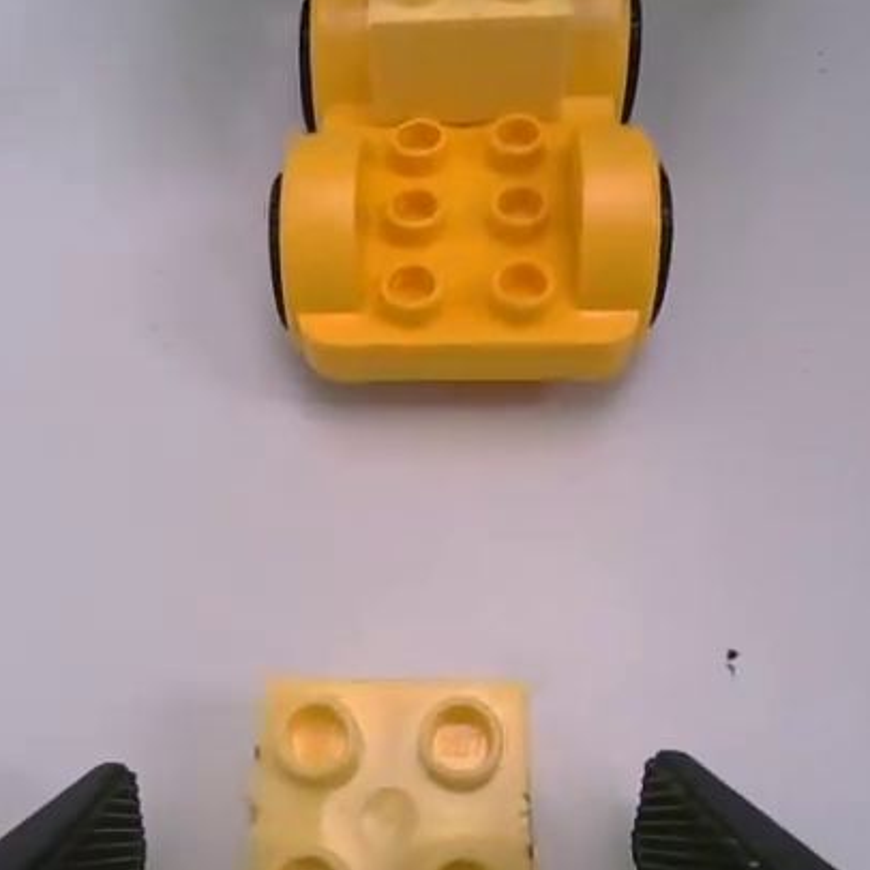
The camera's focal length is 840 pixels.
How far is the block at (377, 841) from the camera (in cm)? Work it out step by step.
True size ~ 3.1 cm
Edge pixels: (251, 841), (532, 841)
Apparent size = 532 - 251 = 281 px
Distance from the camera = focal length * true size / apparent size = 840 * 3.1 / 281 = 9.3 cm
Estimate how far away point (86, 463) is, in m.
0.14
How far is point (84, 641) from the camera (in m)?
0.13
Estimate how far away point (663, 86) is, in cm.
17.5
